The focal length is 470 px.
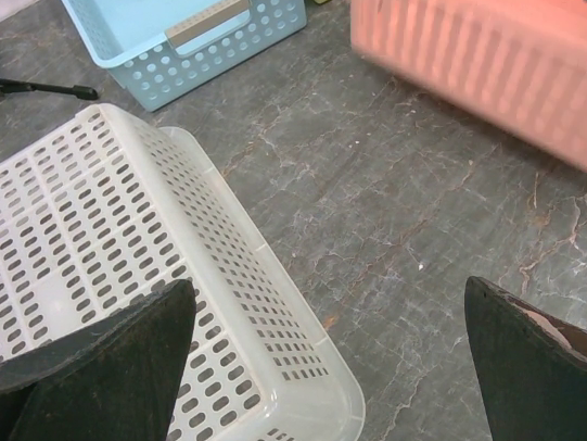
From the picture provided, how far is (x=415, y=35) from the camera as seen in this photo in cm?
35.6

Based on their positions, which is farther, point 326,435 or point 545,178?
point 545,178

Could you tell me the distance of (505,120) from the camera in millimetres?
352

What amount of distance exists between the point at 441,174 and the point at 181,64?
0.26m

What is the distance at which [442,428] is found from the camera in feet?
1.07

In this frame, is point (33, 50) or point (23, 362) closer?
point (23, 362)

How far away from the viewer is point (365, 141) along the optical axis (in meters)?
0.43

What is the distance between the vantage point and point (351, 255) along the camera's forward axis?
1.284 feet

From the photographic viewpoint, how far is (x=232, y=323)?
0.28m

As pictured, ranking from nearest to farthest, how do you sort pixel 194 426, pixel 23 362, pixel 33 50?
pixel 23 362, pixel 194 426, pixel 33 50

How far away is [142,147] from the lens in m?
0.36

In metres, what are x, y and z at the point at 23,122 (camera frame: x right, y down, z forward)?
(-0.289, -0.105, 0.528)

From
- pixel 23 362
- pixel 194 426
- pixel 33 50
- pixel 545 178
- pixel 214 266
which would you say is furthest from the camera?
pixel 33 50

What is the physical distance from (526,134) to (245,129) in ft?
0.83

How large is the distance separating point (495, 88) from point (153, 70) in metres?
0.30

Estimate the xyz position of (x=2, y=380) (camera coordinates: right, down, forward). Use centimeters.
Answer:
(-4.5, 2.5, 7.7)

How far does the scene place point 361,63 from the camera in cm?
46.9

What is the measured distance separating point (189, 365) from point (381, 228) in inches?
7.69

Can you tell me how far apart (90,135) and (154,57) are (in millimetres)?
113

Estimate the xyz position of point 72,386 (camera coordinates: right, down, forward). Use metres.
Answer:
(-0.037, 0.028, 0.082)

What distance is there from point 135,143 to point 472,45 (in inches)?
10.01

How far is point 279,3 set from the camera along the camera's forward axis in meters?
0.46

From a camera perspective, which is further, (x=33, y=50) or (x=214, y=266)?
(x=33, y=50)
